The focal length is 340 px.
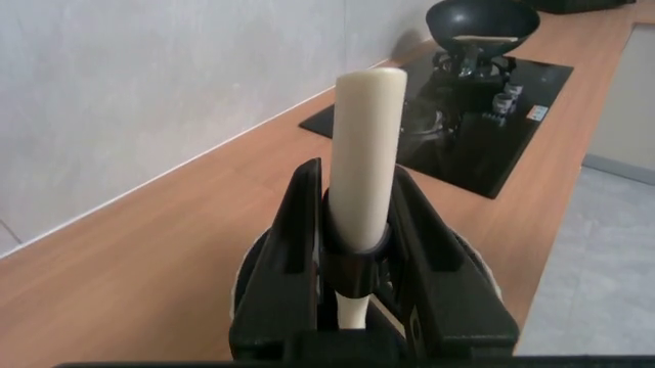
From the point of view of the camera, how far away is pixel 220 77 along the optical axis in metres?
0.669

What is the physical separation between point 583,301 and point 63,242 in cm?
143.8

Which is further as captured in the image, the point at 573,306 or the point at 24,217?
the point at 573,306

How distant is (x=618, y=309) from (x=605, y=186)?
651 mm

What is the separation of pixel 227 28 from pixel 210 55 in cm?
6.2

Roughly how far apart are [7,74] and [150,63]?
18.8cm

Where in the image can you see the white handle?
(364,143)

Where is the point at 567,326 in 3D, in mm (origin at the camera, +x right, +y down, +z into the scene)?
(765, 445, 1061)

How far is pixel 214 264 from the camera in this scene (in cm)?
45.7

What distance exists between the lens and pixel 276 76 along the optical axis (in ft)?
2.500

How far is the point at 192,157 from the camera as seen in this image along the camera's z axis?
2.206ft

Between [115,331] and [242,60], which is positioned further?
[242,60]

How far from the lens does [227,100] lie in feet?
2.313

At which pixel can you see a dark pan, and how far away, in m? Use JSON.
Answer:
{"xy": [481, 20], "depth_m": 0.956}

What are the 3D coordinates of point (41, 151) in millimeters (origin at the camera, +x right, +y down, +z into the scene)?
(-428, -54, 487)

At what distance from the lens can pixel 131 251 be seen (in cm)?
47.1

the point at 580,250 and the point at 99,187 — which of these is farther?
the point at 580,250

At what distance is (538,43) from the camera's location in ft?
3.578

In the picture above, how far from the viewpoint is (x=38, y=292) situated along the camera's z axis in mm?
416
